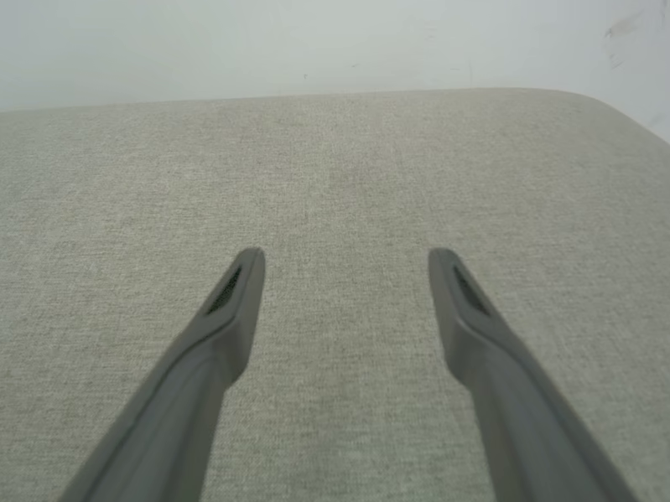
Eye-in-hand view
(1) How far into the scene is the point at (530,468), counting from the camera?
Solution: roughly 6.2 centimeters
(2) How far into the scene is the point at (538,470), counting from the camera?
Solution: roughly 6.1 centimeters
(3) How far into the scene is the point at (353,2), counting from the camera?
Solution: roughly 50.5 centimeters
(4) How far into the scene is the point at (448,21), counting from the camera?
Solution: roughly 52.3 centimeters
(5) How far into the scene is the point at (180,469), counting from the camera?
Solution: roughly 6.2 centimeters
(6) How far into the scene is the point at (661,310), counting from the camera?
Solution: roughly 19.9 centimeters
